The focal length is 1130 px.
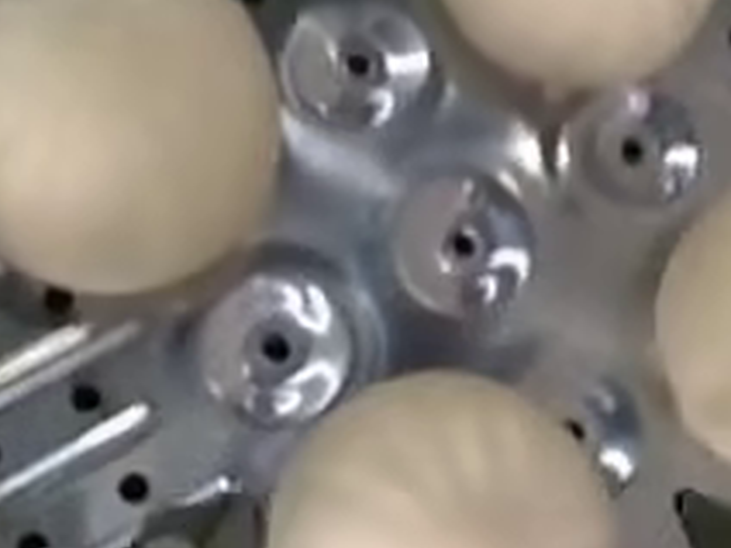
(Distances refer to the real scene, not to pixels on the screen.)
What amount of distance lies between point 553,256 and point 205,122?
0.299 ft

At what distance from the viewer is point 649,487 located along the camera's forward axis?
0.271 m

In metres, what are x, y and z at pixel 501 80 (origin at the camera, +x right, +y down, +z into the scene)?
(0.034, -0.048, 0.277)

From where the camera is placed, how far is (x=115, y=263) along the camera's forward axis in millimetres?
238

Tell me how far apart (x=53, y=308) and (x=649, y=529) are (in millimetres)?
150

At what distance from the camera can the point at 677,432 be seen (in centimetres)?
26.5

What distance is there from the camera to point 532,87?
0.277 metres

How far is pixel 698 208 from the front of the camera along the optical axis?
276mm

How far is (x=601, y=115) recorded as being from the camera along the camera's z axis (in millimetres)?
278

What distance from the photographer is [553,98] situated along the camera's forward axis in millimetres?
277

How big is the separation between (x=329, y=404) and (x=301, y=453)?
21mm

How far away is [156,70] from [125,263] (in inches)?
1.59

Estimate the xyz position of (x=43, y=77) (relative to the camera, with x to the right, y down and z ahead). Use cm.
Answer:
(-6.4, -3.9, 22.7)

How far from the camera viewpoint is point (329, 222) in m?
0.267

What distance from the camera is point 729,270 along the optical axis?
24.3 centimetres

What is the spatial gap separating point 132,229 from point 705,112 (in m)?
0.146

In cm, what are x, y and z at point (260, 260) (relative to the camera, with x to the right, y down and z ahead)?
(-2.4, -0.3, 26.2)

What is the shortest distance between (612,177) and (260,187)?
88mm
